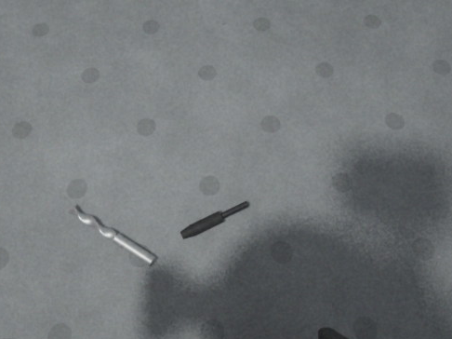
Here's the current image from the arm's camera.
What is the distance that the fingertips are from the spot at x=245, y=118?
Options: 12.8 centimetres | 18.1 centimetres
18.1 centimetres
I'm aiming for the drill bit: left or right from here?
Options: left | right
left
How deep is the drill bit relative to the fingertips, in the gripper's pointing direction?
Options: 12.3 centimetres | 2.6 centimetres | 26.8 centimetres | 5.7 centimetres
12.3 centimetres
